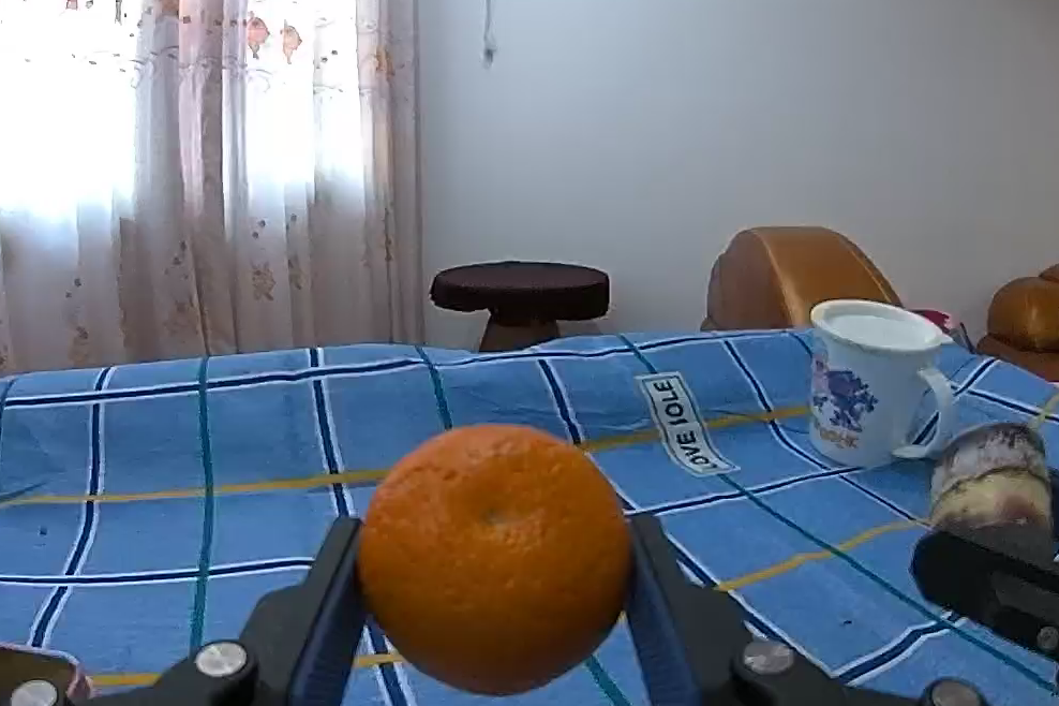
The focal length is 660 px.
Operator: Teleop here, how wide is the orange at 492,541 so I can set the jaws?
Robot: Roughly 4.3 cm.
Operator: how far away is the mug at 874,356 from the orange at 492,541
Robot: Roughly 36.8 cm.
